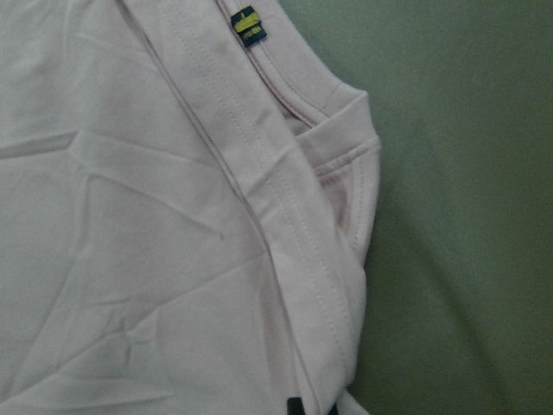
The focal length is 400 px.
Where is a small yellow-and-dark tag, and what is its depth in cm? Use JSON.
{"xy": [249, 24], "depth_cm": 18.0}
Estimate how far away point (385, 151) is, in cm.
18.1
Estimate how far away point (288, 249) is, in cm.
16.8
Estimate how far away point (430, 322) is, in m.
0.179
